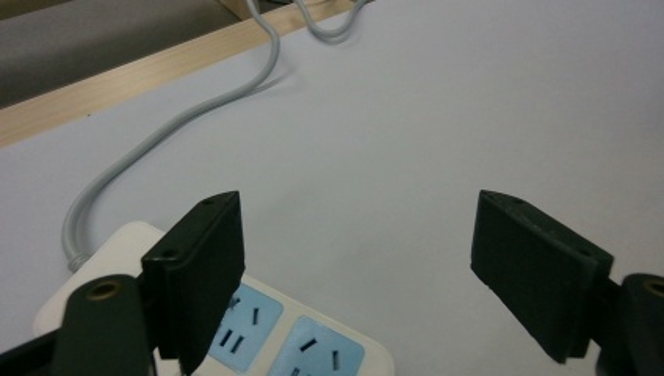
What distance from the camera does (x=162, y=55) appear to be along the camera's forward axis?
38.6 cm

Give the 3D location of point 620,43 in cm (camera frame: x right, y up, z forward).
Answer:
(30.0, 15.1, 35.1)

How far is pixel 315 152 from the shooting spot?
266 millimetres

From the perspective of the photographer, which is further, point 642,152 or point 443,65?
point 443,65

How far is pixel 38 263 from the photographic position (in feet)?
0.70

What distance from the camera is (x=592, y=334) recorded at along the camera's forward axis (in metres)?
0.07

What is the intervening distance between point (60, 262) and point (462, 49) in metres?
0.39

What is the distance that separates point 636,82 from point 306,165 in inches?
12.42

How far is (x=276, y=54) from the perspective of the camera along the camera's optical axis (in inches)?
12.33

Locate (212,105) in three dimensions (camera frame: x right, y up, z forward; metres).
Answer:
(-0.106, 0.073, 0.299)

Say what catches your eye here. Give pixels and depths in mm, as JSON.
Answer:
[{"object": "white power strip", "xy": [313, 347], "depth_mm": 155}]

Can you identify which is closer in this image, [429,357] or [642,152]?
[429,357]

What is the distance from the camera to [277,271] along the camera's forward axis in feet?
0.68

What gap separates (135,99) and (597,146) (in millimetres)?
395

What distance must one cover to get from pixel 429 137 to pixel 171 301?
24.4 centimetres

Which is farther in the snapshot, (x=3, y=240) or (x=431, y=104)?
(x=431, y=104)

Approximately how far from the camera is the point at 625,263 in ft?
0.67

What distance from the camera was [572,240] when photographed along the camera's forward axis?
0.07m
